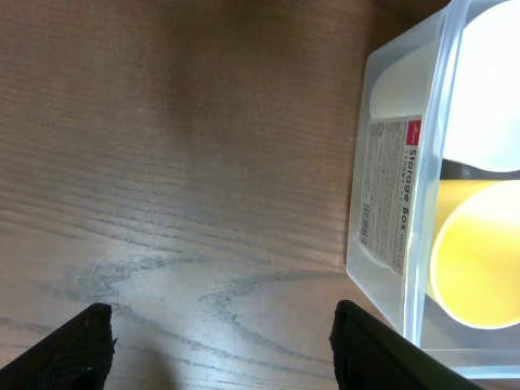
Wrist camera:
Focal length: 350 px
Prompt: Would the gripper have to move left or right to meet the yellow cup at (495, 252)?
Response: right

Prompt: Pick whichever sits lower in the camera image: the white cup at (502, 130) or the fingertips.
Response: the fingertips

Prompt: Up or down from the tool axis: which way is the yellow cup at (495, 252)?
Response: down

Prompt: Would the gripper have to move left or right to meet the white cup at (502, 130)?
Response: right

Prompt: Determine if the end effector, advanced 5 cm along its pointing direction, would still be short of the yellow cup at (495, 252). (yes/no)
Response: yes

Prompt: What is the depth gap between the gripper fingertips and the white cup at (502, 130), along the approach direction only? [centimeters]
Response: 9.9 cm

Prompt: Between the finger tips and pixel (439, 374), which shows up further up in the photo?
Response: the finger tips

